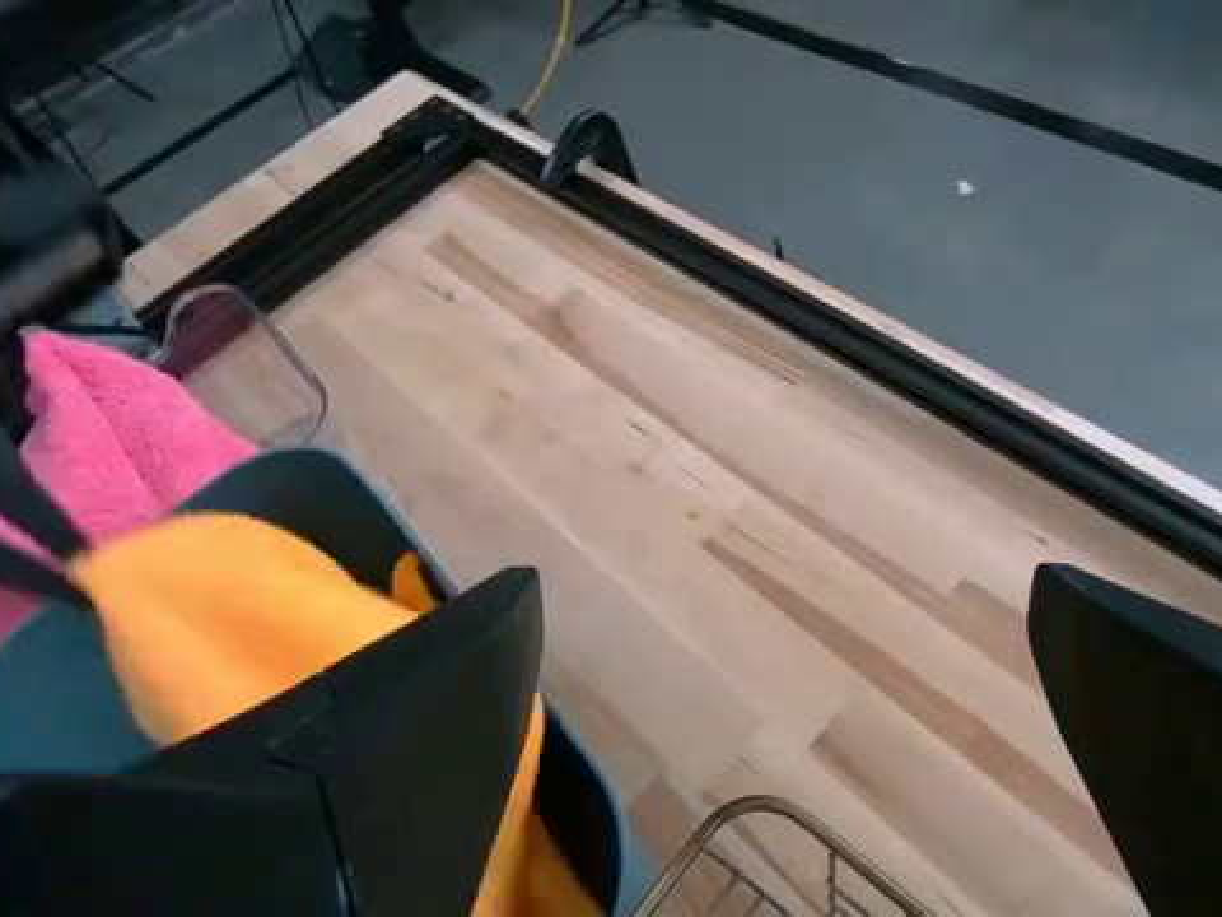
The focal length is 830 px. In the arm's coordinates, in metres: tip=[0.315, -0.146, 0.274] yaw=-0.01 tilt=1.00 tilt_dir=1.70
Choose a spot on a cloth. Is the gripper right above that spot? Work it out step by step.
Cloth: pixel (235, 612)
Spot straight below the gripper: (883, 906)
Error right in the image: about -0.169 m
Error up in the image: about 0.052 m
Image right, in the arm's axes = (cos(yaw), sin(yaw)) = (cos(-0.01), sin(-0.01)) = (1.000, -0.010)
Image up, in the arm's axes = (-sin(yaw), cos(yaw)) = (0.010, 1.000)
Move = error right * image right + error up * image up = -0.169 * (1.000, -0.010) + 0.052 * (0.010, 1.000) = (-0.168, 0.054) m
New position = tip + move = (0.315, -0.146) + (-0.168, 0.054) = (0.147, -0.092) m
Distance to move = sqrt((-0.168)^2 + 0.054^2) = 0.176 m
Lined up (within 0.02 m)? 0.176 >= 0.02, so no
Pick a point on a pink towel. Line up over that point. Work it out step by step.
Pink towel: pixel (128, 444)
Spot straight below the gripper: (883, 906)
Error right in the image: about -0.354 m
Error up in the image: about 0.200 m
Image right, in the arm's axes = (cos(yaw), sin(yaw)) = (cos(-0.01), sin(-0.01)) = (1.000, -0.010)
Image up, in the arm's axes = (-sin(yaw), cos(yaw)) = (0.010, 1.000)
Move = error right * image right + error up * image up = -0.354 * (1.000, -0.010) + 0.200 * (0.010, 1.000) = (-0.352, 0.204) m
New position = tip + move = (0.315, -0.146) + (-0.352, 0.204) = (-0.037, 0.058) m
Distance to move = sqrt((-0.352)^2 + 0.204^2) = 0.407 m
Lined up before moving (within 0.02 m)? 0.407 >= 0.02, so no
